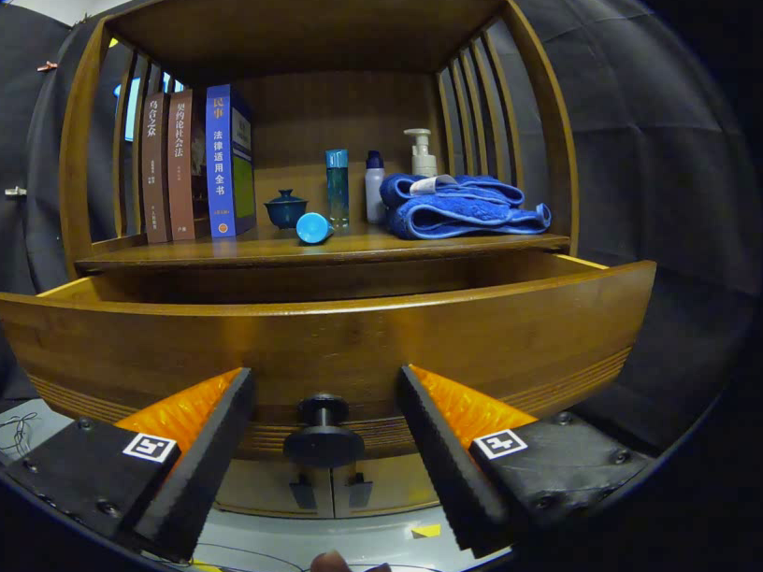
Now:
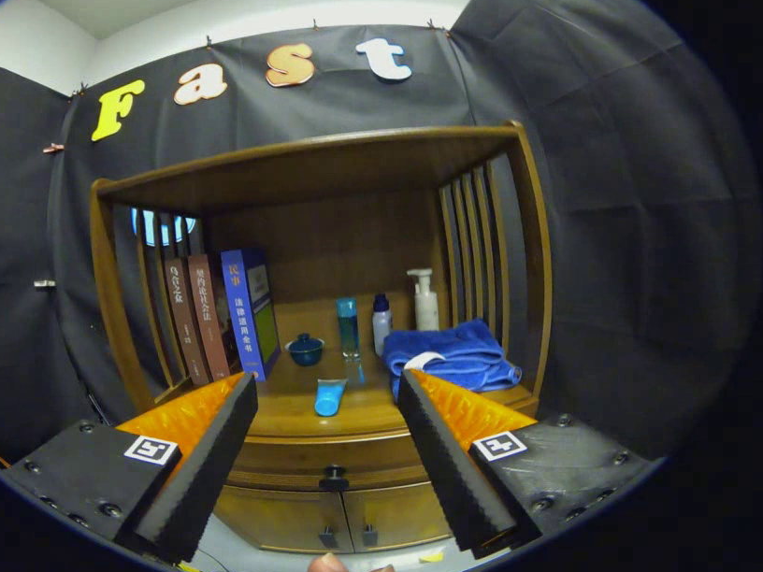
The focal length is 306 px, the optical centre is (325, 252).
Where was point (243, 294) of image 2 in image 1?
[224, 129]
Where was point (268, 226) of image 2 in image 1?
[258, 93]
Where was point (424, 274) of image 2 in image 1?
[421, 133]
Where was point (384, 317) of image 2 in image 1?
[378, 174]
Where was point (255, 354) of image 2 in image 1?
[228, 203]
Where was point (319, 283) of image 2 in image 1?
[306, 149]
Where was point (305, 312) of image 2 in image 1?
[288, 177]
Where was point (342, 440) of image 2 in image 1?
[335, 255]
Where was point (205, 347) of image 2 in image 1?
[170, 191]
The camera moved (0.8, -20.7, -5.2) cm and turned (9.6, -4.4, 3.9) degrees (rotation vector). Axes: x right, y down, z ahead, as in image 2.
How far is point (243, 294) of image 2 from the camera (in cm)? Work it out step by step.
Match in image 1: (224, 129)
Lens distortion: too large to triangulate
Depth by eye ≈ 48.9 cm
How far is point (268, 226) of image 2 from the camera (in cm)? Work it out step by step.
Match in image 1: (258, 93)
Lens distortion: too large to triangulate
Depth by eye ≈ 66.1 cm
